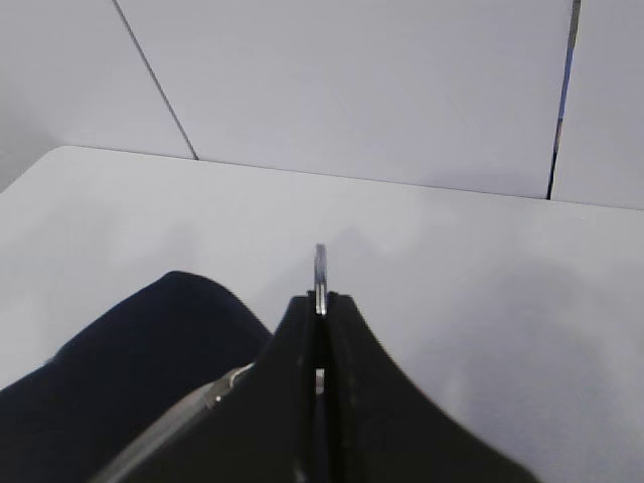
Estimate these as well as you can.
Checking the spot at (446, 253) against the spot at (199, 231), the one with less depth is the spot at (446, 253).
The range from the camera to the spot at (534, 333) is 0.368 meters.
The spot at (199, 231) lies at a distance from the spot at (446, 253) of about 0.260 meters.
